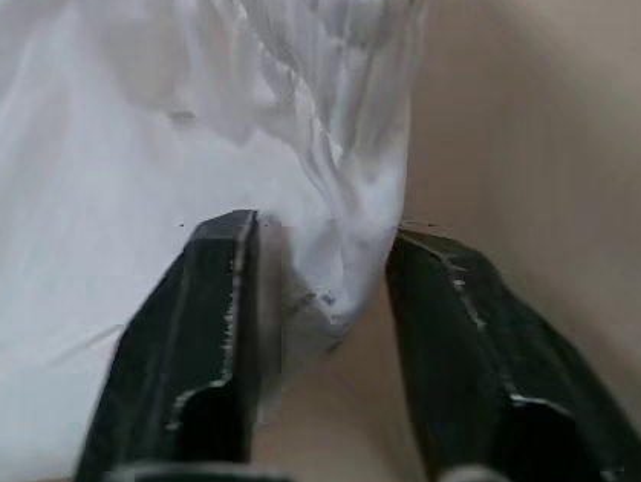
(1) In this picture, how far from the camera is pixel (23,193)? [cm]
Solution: 18.1
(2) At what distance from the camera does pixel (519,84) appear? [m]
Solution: 0.131
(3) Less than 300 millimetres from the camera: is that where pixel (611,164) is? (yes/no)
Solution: Yes
